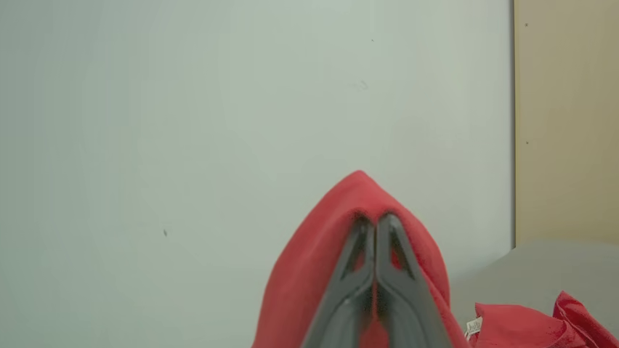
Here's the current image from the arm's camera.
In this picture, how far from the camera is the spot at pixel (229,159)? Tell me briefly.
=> The depth is 0.560m.
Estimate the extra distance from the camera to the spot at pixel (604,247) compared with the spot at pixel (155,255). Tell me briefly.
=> 0.446m more distance.
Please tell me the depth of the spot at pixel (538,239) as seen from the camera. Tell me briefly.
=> Around 1.062m.
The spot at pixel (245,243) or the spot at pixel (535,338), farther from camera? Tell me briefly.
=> The spot at pixel (245,243) is the farther one.
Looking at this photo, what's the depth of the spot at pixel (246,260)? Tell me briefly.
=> Approximately 0.565m.
